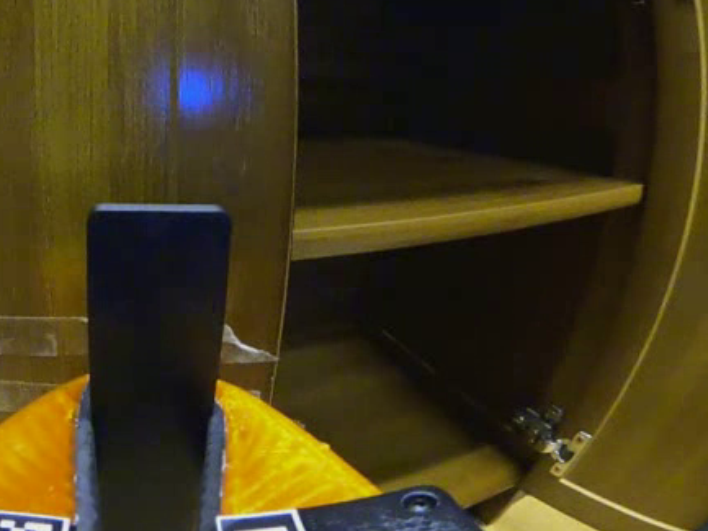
What is the true 3D distance from the spot at pixel [177, 35] to the handle at [157, 373]?
Around 10.1 cm.
What is the true 3D distance from the spot at pixel [350, 445] to the spot at pixel [198, 111]?
Around 38.0 cm.
What is the true 3D distance from the spot at pixel [182, 23] to the spot at pixel [210, 26]?
Around 0.8 cm.
